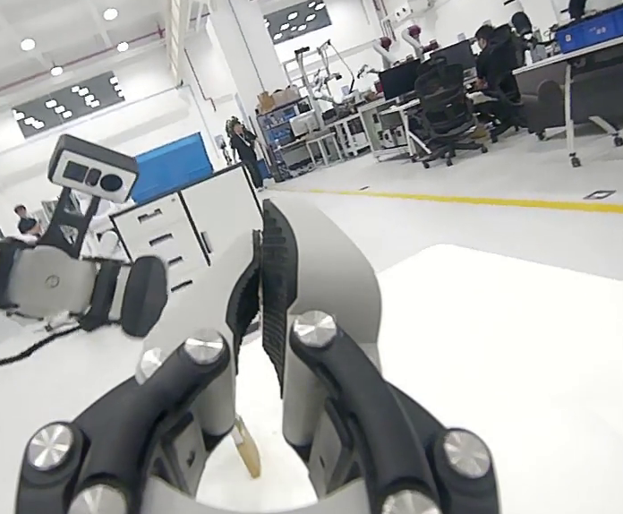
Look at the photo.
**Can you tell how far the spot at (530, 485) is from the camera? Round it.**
Approximately 0.28 m

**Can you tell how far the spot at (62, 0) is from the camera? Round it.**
Approximately 4.53 m

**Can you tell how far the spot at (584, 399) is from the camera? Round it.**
Approximately 0.33 m

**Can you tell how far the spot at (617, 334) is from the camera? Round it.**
Approximately 0.37 m

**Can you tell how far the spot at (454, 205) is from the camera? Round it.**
Approximately 3.17 m

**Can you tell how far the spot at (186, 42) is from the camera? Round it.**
Approximately 6.30 m

